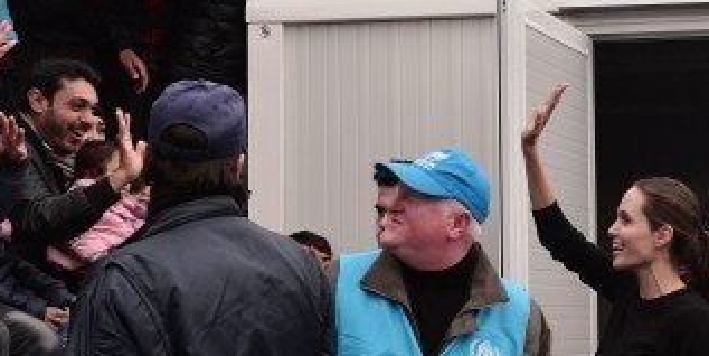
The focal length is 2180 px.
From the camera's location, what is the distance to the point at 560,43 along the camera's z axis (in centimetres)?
808

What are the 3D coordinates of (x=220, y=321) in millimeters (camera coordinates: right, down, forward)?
(-269, 287, 4392)

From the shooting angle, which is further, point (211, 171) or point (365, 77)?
point (365, 77)

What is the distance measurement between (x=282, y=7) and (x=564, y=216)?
1736mm

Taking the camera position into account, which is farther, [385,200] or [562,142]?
[562,142]

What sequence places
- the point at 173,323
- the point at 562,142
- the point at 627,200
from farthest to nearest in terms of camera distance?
the point at 562,142 → the point at 627,200 → the point at 173,323

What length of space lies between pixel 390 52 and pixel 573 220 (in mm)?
961

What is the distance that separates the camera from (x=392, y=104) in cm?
840

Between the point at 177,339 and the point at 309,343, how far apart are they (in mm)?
331

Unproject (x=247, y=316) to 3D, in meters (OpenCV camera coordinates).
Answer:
(-0.22, 0.28, 4.43)

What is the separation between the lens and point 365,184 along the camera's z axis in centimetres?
842

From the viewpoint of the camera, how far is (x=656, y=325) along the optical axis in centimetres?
626

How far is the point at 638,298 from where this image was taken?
6.46m

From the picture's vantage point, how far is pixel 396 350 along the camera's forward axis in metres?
5.28

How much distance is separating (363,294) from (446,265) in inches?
9.8

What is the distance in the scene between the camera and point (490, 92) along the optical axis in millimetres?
8259

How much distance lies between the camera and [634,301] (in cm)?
648

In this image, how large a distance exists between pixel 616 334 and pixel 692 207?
46 centimetres

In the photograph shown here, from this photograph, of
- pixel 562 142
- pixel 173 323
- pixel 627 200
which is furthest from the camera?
pixel 562 142

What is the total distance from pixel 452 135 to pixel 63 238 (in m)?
1.55

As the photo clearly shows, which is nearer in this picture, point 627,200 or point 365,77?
point 627,200

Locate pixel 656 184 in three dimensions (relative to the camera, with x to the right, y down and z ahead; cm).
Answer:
(91, 2, 656)

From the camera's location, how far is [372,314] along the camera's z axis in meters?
5.28
